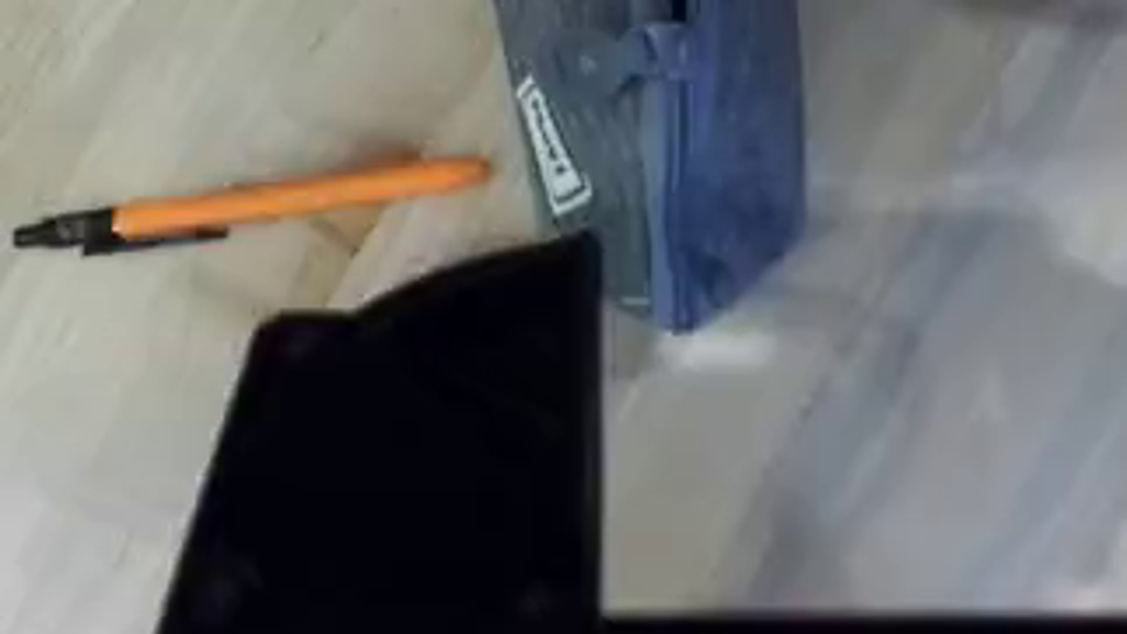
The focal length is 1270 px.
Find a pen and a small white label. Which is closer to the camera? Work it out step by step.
Pen: at (169, 222), depth ≈ 38.4 cm
Small white label: at (565, 183), depth ≈ 34.0 cm
Compare the depths: 34.0 < 38.4
Answer: small white label
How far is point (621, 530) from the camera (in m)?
0.372
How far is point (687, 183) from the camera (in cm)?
31.2
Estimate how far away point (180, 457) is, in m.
0.384
